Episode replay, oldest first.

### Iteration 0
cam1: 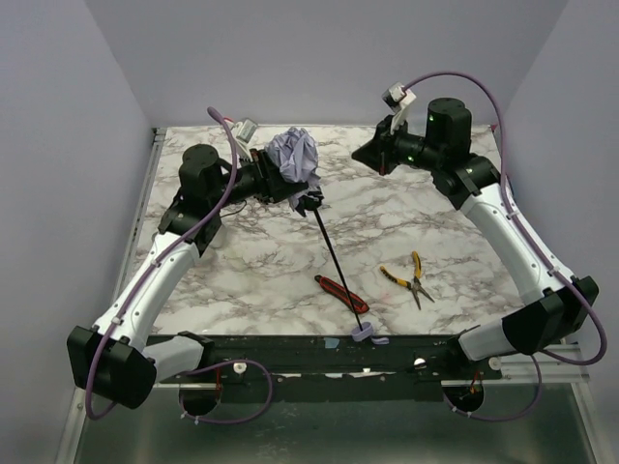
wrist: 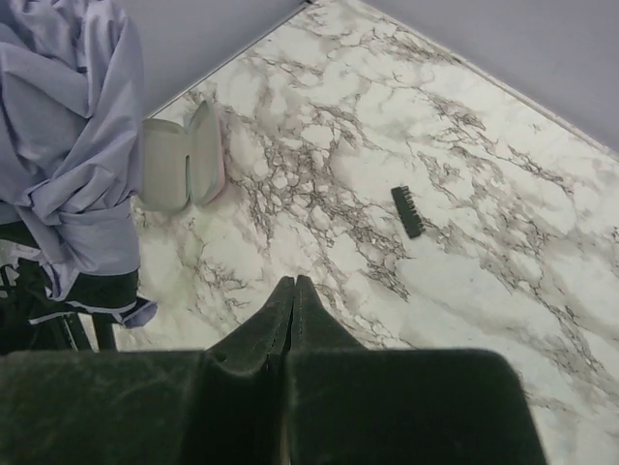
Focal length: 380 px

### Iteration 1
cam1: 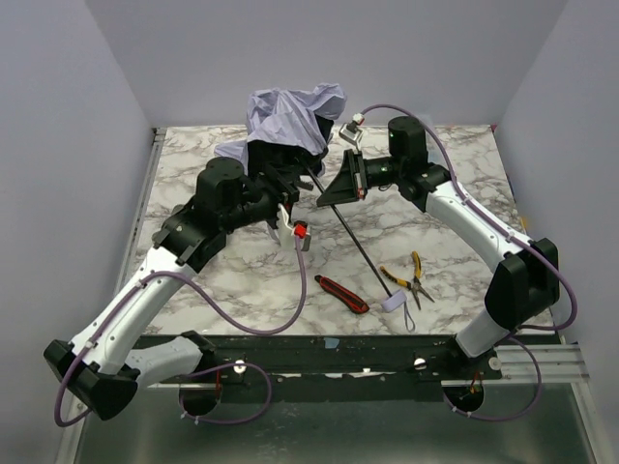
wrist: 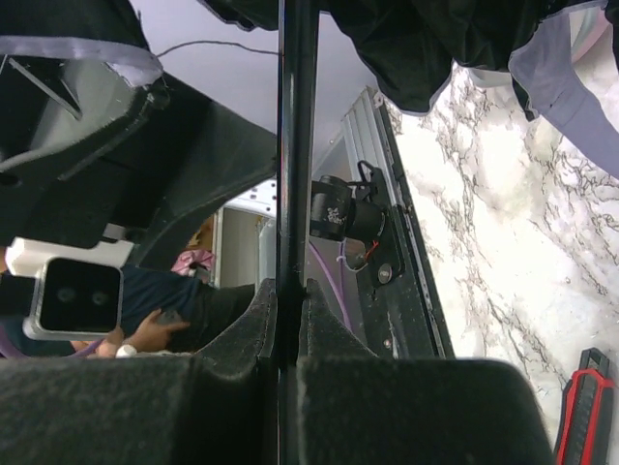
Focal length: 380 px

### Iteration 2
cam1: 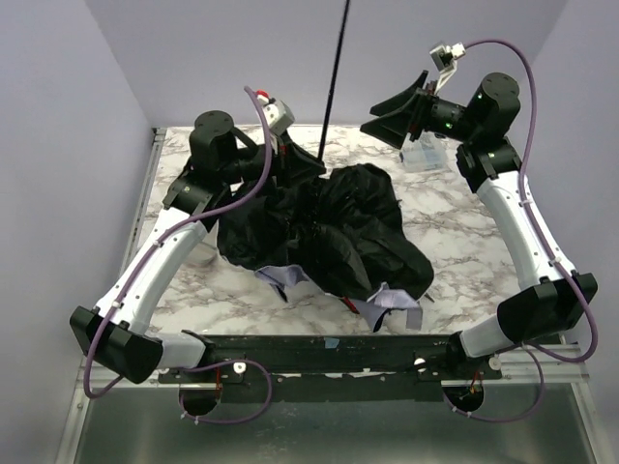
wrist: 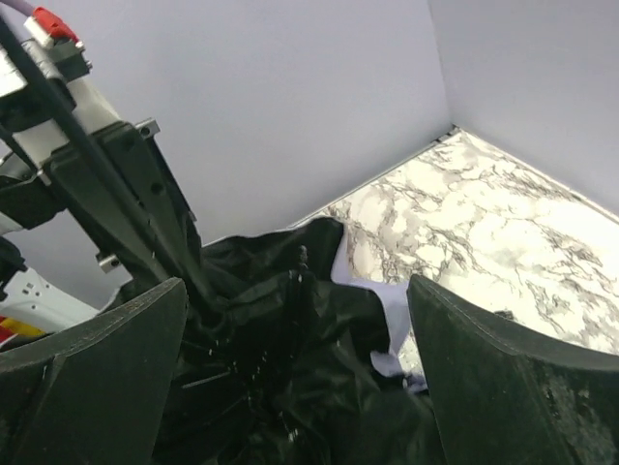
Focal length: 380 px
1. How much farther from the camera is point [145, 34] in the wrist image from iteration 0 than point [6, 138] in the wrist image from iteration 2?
41.9 cm
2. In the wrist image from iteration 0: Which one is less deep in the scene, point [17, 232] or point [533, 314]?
point [17, 232]
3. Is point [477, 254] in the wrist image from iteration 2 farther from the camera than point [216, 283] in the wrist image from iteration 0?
yes
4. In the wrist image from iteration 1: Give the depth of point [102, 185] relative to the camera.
approximately 18.9 cm
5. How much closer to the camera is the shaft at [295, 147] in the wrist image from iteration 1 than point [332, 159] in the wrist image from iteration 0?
47.9 cm
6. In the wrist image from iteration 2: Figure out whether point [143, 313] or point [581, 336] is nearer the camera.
point [143, 313]
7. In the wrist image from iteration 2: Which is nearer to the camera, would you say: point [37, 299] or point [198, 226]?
point [37, 299]
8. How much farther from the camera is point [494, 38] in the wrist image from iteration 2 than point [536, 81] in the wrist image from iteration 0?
10.5 cm
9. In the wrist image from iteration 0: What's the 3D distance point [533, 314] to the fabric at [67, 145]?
approximately 47.0 cm
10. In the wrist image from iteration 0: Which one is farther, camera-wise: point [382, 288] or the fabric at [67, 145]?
point [382, 288]
